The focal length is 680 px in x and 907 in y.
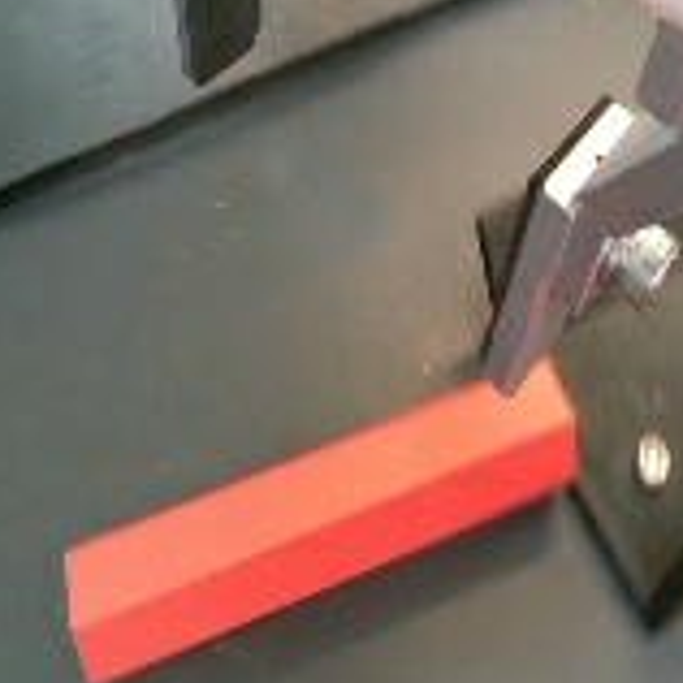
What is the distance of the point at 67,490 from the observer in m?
0.23

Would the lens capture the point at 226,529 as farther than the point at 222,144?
No

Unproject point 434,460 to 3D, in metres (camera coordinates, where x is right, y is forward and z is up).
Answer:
(0.027, 0.199, -0.026)

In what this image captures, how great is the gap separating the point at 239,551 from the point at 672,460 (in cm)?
13.9

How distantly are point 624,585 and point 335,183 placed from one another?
0.16 m

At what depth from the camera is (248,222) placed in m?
0.28

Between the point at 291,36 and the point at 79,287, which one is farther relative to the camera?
the point at 291,36

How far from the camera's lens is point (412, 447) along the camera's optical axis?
20.1 centimetres

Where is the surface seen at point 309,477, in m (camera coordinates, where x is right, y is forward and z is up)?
(-0.010, 0.197, -0.029)

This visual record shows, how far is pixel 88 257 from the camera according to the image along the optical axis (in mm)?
274

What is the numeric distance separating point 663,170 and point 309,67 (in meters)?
0.24

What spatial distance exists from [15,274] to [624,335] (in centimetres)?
23.6

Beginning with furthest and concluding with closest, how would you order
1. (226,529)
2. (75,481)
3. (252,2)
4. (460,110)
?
(460,110) > (75,481) > (226,529) > (252,2)

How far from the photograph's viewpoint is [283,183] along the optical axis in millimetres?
290

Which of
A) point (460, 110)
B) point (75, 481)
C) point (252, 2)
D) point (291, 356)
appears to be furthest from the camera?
point (460, 110)

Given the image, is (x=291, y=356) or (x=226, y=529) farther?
(x=291, y=356)

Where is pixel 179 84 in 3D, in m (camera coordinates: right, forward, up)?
(-0.073, 0.298, 0.087)

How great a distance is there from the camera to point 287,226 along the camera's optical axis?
0.28 metres

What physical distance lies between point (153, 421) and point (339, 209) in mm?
101

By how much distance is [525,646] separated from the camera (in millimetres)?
205

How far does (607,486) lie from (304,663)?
0.10 metres

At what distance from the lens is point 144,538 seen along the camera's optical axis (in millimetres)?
189

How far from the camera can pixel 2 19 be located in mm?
274
